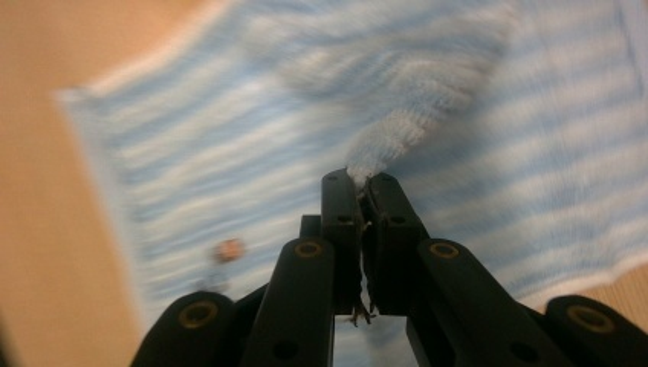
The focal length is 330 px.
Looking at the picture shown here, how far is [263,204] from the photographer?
0.16 meters

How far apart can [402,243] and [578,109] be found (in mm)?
143

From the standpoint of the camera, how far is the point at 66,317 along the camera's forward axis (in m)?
0.16

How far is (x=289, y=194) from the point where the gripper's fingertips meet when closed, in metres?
0.05

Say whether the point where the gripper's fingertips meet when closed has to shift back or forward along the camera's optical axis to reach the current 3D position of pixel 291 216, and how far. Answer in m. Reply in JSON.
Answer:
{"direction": "forward", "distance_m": 0.047}

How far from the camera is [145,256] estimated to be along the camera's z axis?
0.521 feet

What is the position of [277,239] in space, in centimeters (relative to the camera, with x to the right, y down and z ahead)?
(-2.2, 2.7, 16.0)

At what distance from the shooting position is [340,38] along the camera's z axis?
0.515 feet

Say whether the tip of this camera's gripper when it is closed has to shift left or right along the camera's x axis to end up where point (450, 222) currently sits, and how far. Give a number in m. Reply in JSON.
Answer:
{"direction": "right", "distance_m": 0.052}

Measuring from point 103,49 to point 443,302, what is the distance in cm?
17.9

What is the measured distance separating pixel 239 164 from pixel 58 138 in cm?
8.6

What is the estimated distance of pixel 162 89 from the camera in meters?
0.16

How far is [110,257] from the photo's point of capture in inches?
6.24

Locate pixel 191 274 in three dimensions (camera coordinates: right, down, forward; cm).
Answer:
(-6.3, 4.4, 15.9)

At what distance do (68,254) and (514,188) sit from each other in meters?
0.22

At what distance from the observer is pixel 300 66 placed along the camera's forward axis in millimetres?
157

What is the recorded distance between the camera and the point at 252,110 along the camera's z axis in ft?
0.52

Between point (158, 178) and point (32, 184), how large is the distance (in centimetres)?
5.9

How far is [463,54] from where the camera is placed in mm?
158

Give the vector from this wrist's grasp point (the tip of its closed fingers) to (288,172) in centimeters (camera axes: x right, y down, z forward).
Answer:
(-2.6, -1.2, 4.6)

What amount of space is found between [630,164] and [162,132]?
227mm

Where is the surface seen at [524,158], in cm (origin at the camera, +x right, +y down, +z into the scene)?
(9.8, -1.2, 16.0)
